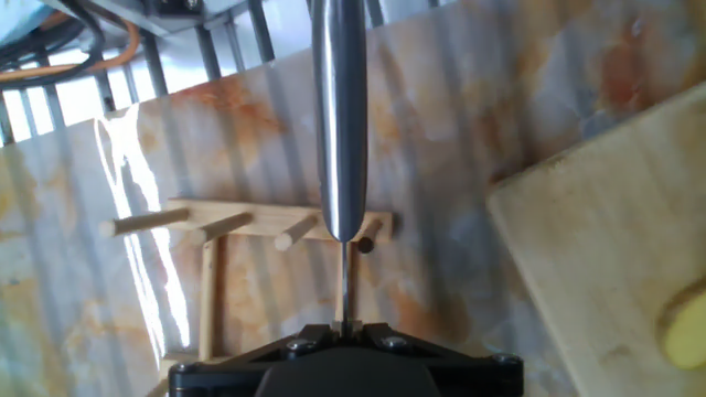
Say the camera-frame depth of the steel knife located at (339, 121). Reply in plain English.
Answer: 14.8 centimeters or so.
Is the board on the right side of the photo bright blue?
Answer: No, the board on the right is a pale wood colour.
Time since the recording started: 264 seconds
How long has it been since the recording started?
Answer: 264 seconds
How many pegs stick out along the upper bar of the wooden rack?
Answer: There are four pegs along the upper bar.
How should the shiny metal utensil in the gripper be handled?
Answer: Hold it firmly by its smooth handle and keep the thin end away from people in case it is sharp.
